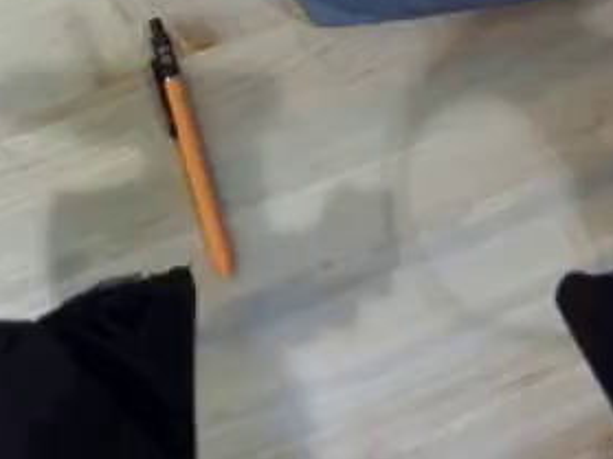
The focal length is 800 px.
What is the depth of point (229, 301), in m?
0.456
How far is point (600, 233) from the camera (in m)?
0.480
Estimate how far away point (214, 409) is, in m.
0.460
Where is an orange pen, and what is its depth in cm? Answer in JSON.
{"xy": [183, 126], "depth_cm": 43.6}
